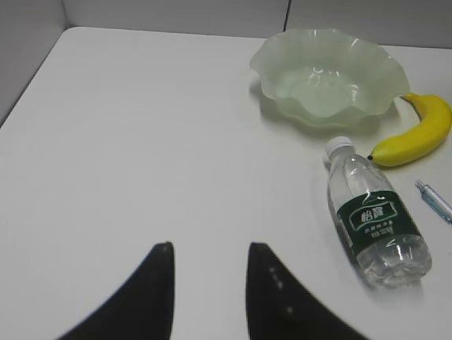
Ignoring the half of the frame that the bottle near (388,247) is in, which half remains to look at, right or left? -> left
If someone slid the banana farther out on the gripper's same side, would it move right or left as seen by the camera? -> right
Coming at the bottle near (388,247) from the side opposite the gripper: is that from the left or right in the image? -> right
